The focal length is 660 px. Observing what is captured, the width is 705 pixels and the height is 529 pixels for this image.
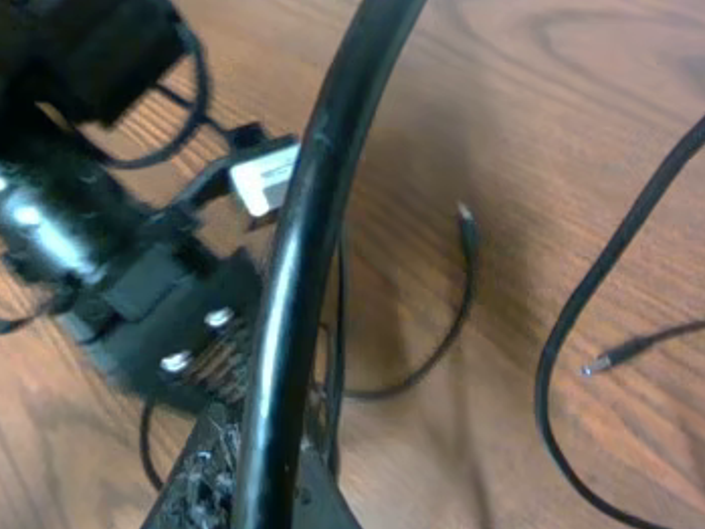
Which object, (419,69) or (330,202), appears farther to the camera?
(419,69)

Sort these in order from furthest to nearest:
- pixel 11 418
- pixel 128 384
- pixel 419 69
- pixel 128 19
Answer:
pixel 419 69, pixel 11 418, pixel 128 19, pixel 128 384

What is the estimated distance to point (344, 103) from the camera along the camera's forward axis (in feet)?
0.239

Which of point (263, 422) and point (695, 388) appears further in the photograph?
point (695, 388)

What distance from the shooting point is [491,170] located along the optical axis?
47.9 cm

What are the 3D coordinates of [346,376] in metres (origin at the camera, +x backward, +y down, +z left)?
(-0.430, 0.071, 0.006)

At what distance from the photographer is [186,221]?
23.9 cm

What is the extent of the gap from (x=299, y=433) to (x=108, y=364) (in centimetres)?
16.4

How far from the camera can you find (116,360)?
21.2 cm

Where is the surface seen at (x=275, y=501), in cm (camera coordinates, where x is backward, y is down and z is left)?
(-6.5, 2.3, 0.8)

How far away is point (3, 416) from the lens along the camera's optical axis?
481mm

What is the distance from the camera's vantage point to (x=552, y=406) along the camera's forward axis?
0.392m

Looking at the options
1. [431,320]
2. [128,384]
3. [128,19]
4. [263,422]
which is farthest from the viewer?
[431,320]

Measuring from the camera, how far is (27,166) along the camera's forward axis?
0.239 metres

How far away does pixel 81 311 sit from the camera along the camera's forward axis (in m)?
0.229

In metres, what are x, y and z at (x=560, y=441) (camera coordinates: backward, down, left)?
(-0.383, 0.095, -0.109)

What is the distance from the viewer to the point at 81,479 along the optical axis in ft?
1.442

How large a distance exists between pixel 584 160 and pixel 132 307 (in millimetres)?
344

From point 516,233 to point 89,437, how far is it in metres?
0.327

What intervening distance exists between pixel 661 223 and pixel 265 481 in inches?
16.25

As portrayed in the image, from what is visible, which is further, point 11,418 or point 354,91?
point 11,418

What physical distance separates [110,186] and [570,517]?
0.283m

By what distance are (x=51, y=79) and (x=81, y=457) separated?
11.97 inches
